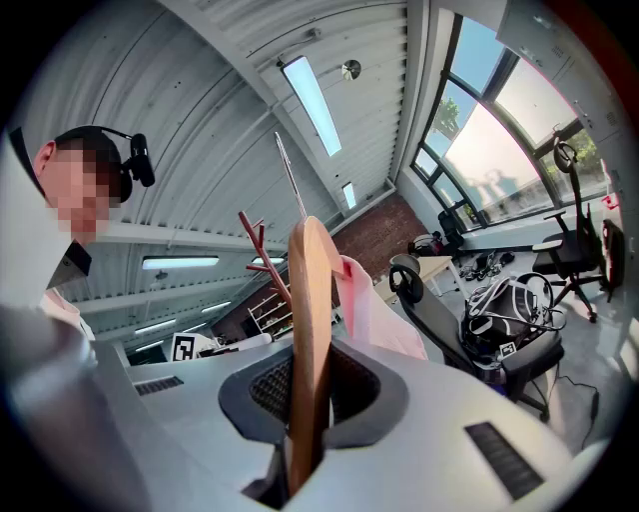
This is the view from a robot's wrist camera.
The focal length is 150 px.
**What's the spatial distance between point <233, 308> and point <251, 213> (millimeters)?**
It comes to 4088 millimeters.

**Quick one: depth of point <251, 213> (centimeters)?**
Somewhere near 242.0 centimeters.

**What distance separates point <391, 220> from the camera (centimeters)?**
446.8 centimeters or so.

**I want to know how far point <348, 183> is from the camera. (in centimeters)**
It's 263.0 centimeters away.

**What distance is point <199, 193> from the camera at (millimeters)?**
Depth: 1328 millimeters.

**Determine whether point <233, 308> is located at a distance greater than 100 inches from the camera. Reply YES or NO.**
YES.

